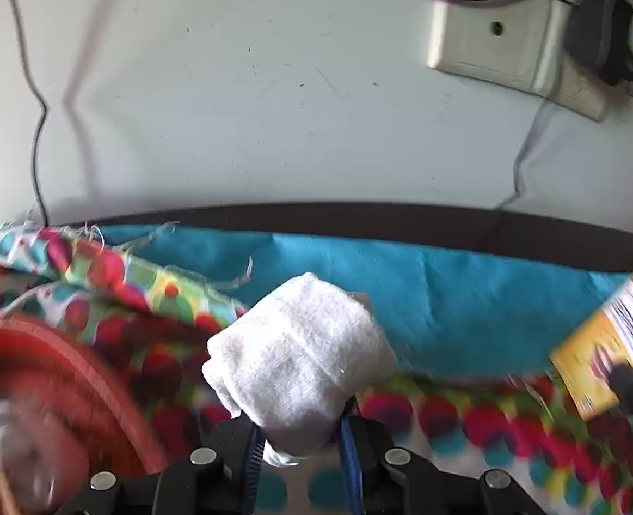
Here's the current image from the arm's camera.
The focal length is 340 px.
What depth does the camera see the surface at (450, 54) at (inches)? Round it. Roughly 7 in.
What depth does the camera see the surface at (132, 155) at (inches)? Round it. Roughly 9 in.
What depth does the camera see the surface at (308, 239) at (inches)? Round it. Roughly 8 in.
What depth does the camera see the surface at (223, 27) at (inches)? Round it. Roughly 7 in.
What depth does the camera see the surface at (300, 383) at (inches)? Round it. Roughly 4 in.
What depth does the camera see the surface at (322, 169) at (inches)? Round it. Roughly 10 in.
